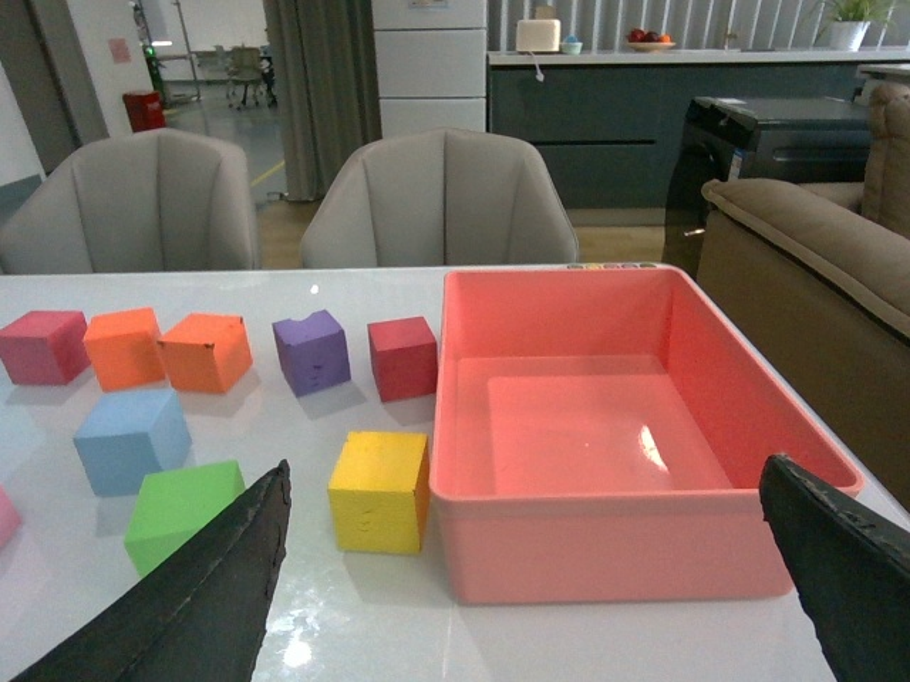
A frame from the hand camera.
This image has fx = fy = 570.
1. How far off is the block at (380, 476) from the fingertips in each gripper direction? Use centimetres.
left: 6.0 centimeters / down: 19.8 centimeters / forward: 21.3 centimeters
